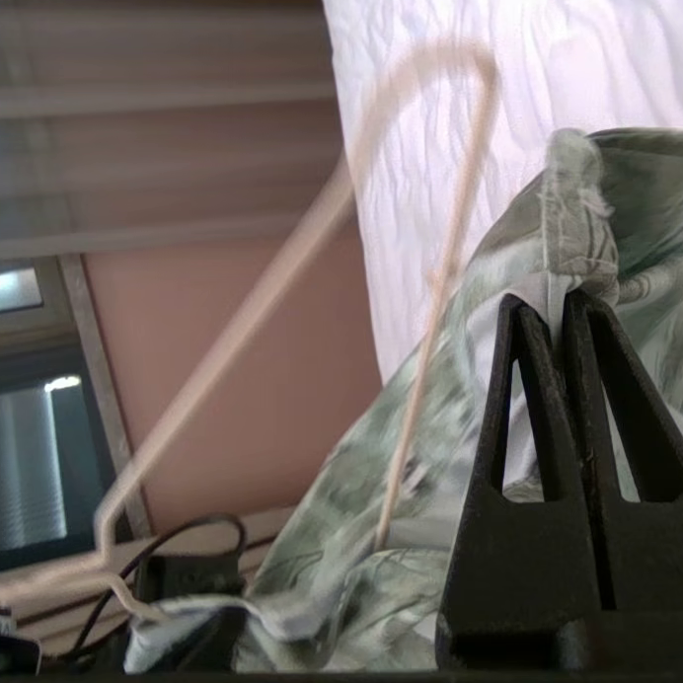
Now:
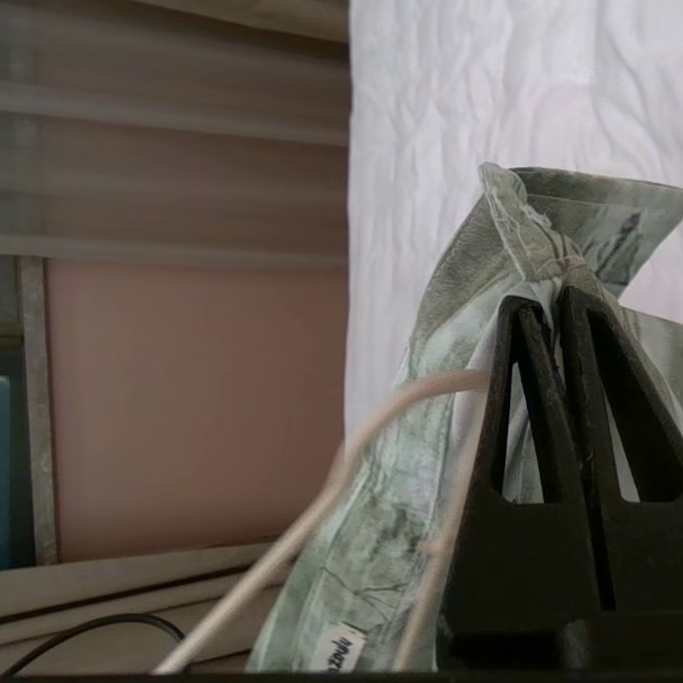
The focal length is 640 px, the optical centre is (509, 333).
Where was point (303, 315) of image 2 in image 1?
[336, 273]
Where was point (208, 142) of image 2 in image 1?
[212, 115]
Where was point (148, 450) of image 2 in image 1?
[214, 423]
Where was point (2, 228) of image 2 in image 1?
[37, 231]
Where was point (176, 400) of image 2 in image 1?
[231, 372]
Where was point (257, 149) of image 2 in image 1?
[260, 114]
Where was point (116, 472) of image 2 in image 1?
[190, 447]
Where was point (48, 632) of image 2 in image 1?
hidden
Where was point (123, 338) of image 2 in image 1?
[170, 320]
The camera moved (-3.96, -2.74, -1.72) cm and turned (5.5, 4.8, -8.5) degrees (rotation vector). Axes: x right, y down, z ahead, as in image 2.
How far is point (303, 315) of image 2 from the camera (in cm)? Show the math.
Match in image 1: (336, 273)
Lens distortion: small
Corrected for the turn = (336, 273) rotated by (-5.5, -4.8, 8.5) degrees = (285, 304)
Disparity in x = 285 - 303 = -18 px
Pixels from centre = 285 - 509 = -224 px
Depth = (focal length * move right - pixels from centre * move ahead) / disparity = (640 * (-3.96) - (-224) * (-1.72)) / (-18) = (-2534.4 - 385.28) / (-18) = -2919.68 / (-18) = 162.2 cm
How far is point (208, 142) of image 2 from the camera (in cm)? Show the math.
Match in image 1: (212, 115)
Lens distortion: small
Corrected for the turn = (212, 115) rotated by (-5.5, -4.8, 8.5) degrees = (187, 129)
Disparity in x = 187 - 208 = -21 px
Pixels from centre = 187 - 509 = -322 px
Depth = (focal length * move right - pixels from centre * move ahead) / disparity = (640 * (-3.96) - (-322) * (-1.72)) / (-21) = (-2534.4 - 553.84) / (-21) = -3088.24 / (-21) = 147.1 cm
